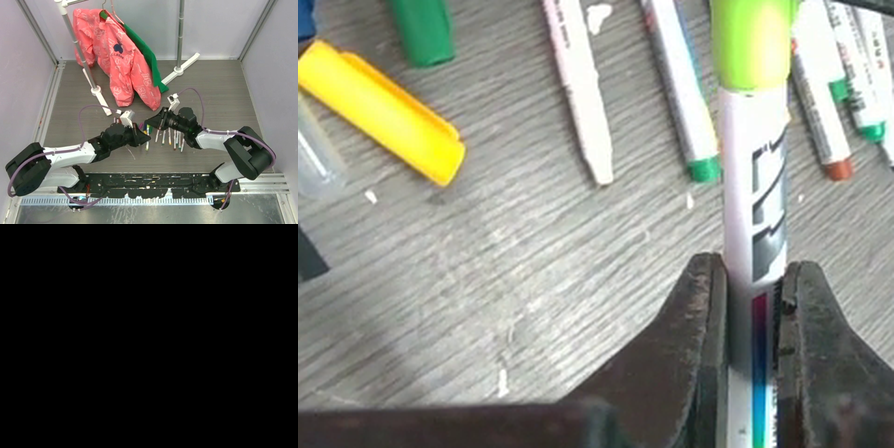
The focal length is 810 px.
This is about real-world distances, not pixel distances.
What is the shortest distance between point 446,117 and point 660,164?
0.07 m

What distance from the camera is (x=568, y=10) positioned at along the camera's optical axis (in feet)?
0.73

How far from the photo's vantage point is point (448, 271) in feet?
0.70

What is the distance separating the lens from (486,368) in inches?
8.53

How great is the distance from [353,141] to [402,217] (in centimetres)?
2.1

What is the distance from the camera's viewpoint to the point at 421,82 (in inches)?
8.32

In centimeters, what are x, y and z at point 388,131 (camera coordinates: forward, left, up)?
(19.8, 4.7, 2.2)

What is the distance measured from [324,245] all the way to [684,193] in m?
0.10

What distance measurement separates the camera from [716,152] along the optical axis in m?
0.25

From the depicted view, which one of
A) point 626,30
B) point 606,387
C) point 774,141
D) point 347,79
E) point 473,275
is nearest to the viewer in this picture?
point 606,387

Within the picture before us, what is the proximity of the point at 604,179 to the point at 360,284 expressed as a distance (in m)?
0.07

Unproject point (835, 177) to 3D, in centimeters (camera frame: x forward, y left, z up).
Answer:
(28.0, -8.6, 1.6)

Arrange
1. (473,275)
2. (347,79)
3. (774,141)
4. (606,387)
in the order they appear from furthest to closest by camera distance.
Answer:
(473,275), (347,79), (774,141), (606,387)

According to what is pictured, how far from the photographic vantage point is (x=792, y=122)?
0.912 ft

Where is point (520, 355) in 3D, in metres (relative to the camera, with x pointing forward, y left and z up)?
(0.222, 0.019, -0.034)

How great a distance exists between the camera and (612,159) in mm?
237

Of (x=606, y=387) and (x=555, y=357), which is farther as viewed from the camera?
(x=555, y=357)

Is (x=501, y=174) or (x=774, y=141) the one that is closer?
(x=774, y=141)

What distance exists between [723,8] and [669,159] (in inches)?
5.75

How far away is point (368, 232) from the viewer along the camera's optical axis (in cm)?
20.3

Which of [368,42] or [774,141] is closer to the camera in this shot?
[774,141]

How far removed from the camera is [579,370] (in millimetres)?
230

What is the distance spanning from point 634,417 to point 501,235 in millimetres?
146
